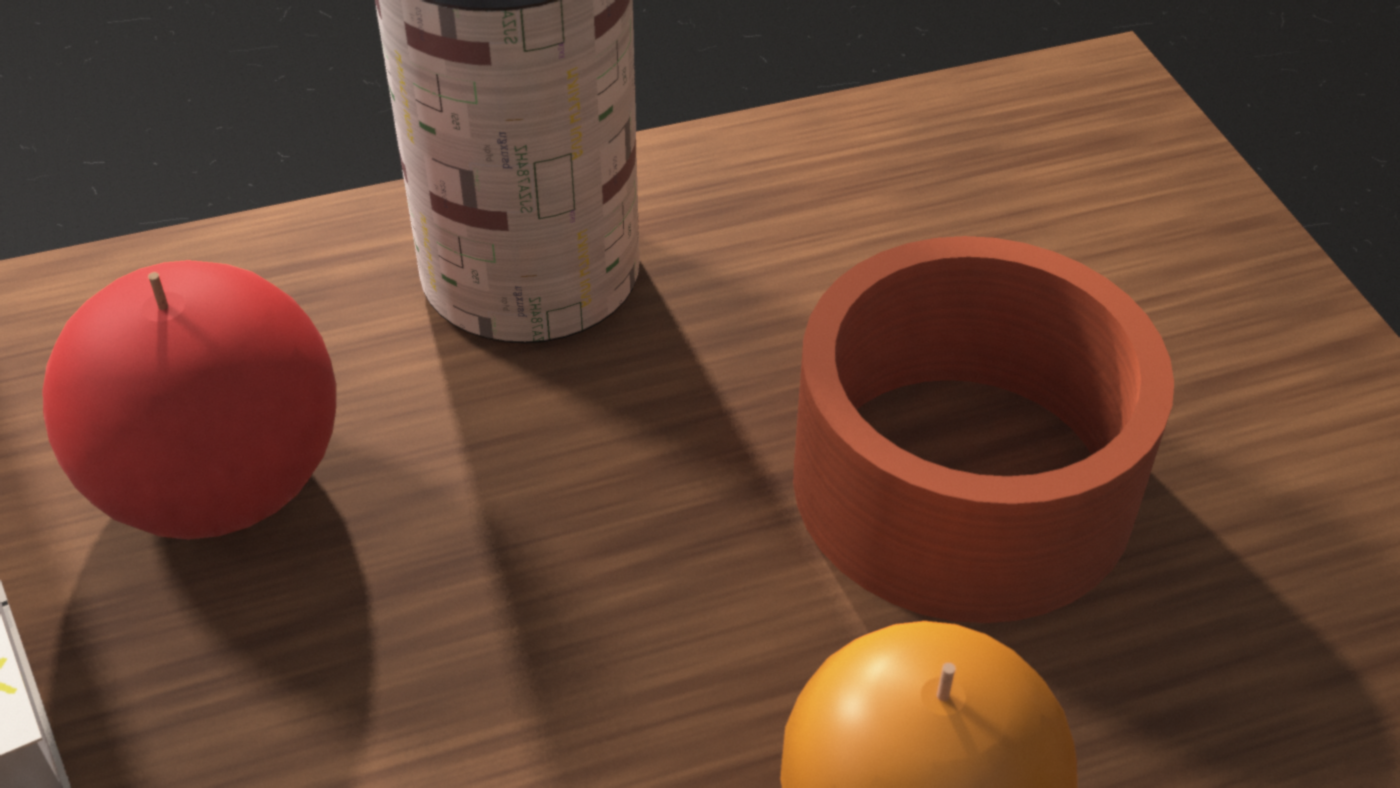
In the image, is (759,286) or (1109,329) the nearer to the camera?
(1109,329)

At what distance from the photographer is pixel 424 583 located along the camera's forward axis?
42.4 centimetres

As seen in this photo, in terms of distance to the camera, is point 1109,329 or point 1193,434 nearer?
point 1109,329

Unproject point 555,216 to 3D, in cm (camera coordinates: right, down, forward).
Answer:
(-3.9, -4.8, 44.5)

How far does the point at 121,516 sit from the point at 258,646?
46mm

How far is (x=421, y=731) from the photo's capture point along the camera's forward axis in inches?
15.54

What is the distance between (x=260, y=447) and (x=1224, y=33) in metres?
1.575

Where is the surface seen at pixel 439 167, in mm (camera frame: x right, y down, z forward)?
(-69, -60, 436)

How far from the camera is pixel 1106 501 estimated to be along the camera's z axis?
39.3 centimetres

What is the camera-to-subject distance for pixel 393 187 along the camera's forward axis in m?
0.530

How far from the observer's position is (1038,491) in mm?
384

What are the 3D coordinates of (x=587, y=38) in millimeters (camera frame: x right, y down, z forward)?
(-28, -88, 411)

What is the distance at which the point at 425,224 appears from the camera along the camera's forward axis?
459mm

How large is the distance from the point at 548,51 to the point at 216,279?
0.099 m

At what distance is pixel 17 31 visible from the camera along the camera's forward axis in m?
1.755

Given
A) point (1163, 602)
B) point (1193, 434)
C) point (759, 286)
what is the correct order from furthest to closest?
1. point (759, 286)
2. point (1193, 434)
3. point (1163, 602)

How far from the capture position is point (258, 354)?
398mm

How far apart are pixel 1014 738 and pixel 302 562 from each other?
0.194m

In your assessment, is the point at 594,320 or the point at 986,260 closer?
the point at 986,260

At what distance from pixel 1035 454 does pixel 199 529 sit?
222mm

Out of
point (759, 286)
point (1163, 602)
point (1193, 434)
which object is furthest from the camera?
point (759, 286)

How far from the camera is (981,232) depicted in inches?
20.37
